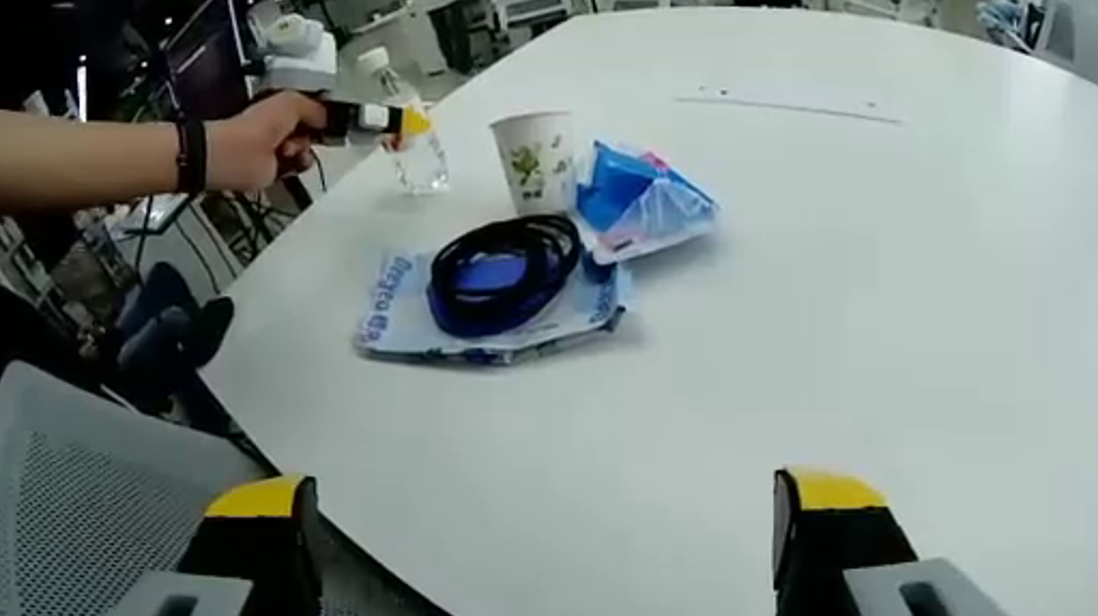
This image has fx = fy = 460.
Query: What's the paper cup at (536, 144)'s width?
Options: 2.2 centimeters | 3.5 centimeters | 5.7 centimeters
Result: 5.7 centimeters
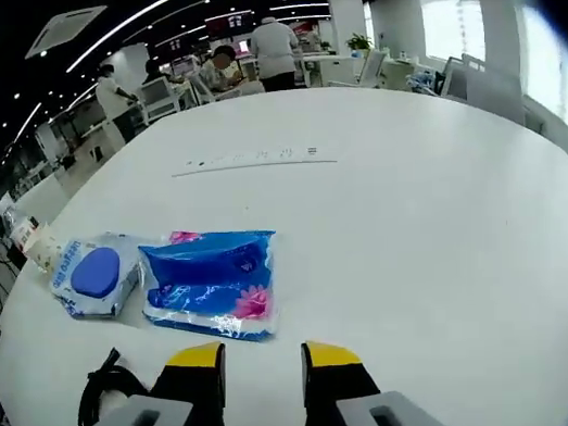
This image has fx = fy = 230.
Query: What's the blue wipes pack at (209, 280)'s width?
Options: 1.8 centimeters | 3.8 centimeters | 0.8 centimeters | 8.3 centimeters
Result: 8.3 centimeters
